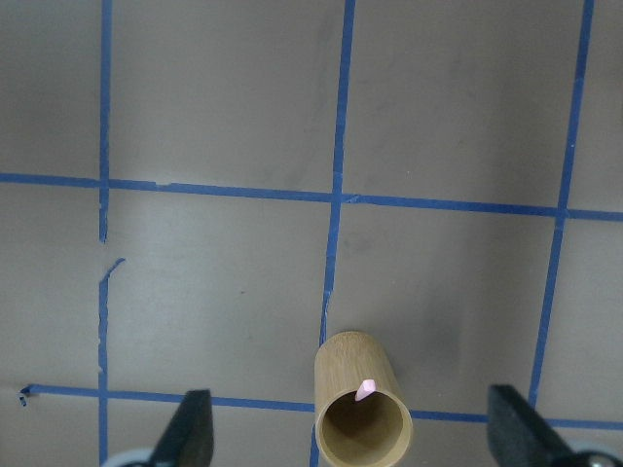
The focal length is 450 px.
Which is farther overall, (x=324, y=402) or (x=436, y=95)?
(x=436, y=95)

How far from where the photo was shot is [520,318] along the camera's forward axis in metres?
0.49

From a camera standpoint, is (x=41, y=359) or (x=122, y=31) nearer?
(x=122, y=31)

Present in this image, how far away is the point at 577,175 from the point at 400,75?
0.21 metres

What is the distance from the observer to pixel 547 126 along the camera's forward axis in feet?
1.52

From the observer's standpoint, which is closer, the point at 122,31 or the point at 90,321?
the point at 122,31

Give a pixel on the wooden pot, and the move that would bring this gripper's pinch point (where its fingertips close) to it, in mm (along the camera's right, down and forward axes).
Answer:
(364, 419), offset (36, 129, 288)

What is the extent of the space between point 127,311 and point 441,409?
14.52 inches

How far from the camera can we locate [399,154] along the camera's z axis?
0.47 meters

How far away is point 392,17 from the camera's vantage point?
1.472 ft

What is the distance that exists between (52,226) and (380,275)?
358mm

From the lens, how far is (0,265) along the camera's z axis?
0.49 meters

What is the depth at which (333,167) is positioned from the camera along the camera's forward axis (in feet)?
1.55

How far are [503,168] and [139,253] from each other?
39.7 cm

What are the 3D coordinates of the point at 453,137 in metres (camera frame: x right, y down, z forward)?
(0.140, -0.096, 0.465)

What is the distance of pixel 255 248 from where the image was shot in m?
0.48

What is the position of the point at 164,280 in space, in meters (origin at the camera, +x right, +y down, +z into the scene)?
(-0.166, 0.055, 0.491)

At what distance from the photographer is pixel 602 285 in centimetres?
48.6
